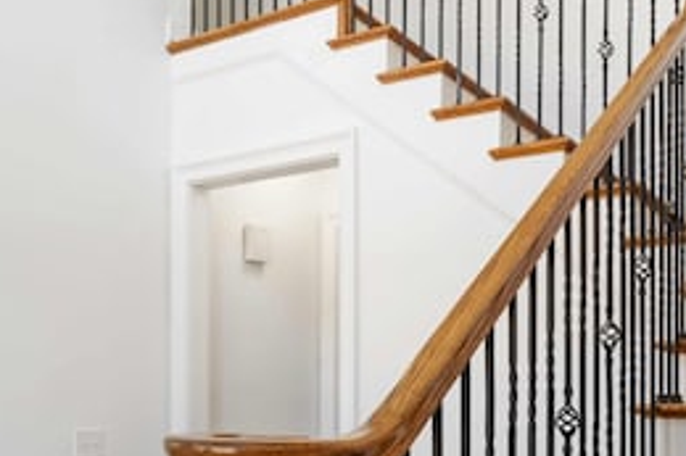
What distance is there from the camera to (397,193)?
3207 mm

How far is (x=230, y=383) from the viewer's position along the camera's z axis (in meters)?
4.10

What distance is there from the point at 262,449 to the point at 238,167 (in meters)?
2.78

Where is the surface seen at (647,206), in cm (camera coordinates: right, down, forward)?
(81, -6, 225)

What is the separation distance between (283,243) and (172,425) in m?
1.18

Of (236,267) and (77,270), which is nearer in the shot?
(77,270)

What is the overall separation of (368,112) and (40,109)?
1.20m

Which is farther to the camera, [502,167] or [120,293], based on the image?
[120,293]

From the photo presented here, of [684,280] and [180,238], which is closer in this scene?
[684,280]

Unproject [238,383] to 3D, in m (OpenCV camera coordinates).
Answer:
(-0.48, 0.75, 4.15)

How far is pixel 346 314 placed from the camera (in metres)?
3.26

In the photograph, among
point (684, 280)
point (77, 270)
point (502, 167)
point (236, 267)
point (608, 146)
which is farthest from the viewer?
point (236, 267)

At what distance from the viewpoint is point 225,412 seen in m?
4.04

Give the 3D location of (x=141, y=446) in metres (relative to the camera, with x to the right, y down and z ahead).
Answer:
(-0.82, 0.91, 3.61)

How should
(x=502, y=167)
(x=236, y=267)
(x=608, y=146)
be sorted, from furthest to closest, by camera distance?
(x=236, y=267) → (x=502, y=167) → (x=608, y=146)

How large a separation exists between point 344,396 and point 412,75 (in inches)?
47.0

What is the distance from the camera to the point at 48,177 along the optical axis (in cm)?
345

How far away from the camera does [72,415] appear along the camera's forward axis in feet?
11.1

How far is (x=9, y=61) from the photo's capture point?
11.1 feet

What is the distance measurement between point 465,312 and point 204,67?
2.81m

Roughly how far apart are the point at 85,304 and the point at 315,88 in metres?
1.22

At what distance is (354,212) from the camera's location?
3291 mm

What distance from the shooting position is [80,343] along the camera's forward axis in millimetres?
3462
